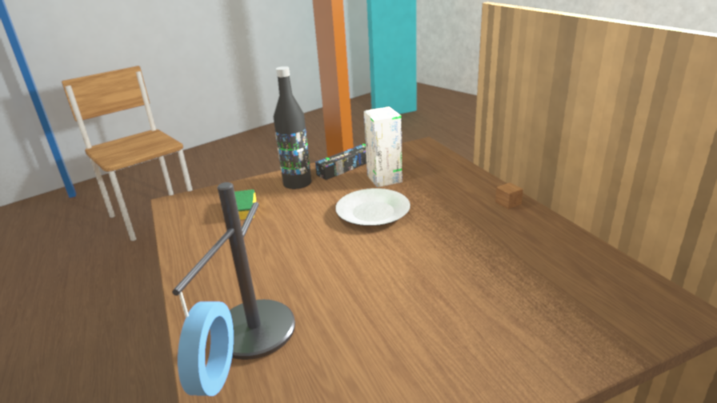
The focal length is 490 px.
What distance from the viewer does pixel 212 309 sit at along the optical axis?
0.586 m

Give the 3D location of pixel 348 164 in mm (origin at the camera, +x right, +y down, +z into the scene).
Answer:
(-27, -101, 1338)

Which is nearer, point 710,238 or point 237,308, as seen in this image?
point 237,308

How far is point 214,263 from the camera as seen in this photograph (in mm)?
997

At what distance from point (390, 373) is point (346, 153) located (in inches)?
29.41

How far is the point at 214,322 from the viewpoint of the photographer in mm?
632

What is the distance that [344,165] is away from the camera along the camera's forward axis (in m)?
1.329

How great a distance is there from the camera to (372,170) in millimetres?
1260

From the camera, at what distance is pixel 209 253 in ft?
2.073

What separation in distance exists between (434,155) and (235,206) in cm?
81.8

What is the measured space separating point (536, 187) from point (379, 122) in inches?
20.95

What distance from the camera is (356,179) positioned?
1299 mm

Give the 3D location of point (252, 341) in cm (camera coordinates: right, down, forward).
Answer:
(-16.7, 22.1, 77.6)

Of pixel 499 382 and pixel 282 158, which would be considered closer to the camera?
pixel 499 382

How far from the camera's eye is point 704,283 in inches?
39.52

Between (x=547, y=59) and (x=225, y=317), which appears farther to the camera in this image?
(x=547, y=59)

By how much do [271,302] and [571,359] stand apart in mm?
486

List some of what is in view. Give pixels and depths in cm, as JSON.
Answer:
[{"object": "plate", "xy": [373, 206], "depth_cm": 115.6}, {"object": "box", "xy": [341, 162], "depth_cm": 131.9}]
